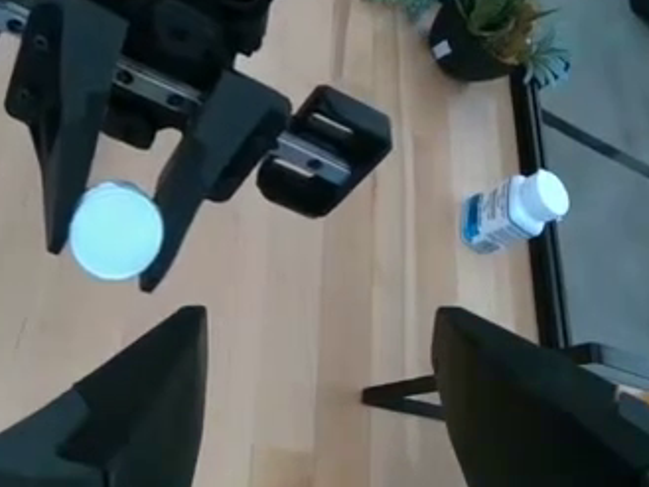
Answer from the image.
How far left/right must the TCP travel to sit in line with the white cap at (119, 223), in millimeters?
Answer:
50 millimeters to the left
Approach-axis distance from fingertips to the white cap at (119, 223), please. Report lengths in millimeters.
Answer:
74 millimeters
